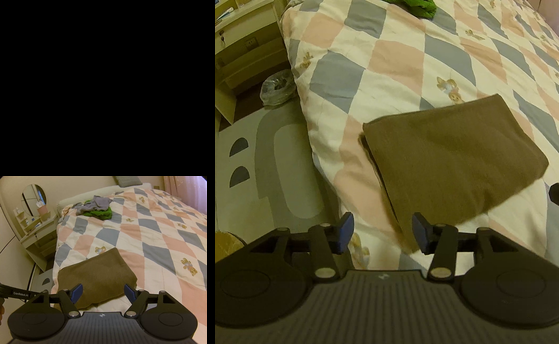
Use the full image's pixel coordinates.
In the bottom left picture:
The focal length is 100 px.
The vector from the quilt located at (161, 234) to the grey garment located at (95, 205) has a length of 52.1 centimetres.
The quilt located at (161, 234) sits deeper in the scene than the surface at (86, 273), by 11.3 centimetres.
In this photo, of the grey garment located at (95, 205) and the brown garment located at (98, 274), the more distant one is the grey garment.
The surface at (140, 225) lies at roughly 49.7 centimetres from the camera.
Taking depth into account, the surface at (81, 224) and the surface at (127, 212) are 36.3 centimetres apart.
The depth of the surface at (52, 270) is 133.9 centimetres.
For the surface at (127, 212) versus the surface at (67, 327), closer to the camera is the surface at (67, 327).
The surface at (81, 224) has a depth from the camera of 64.2 centimetres.
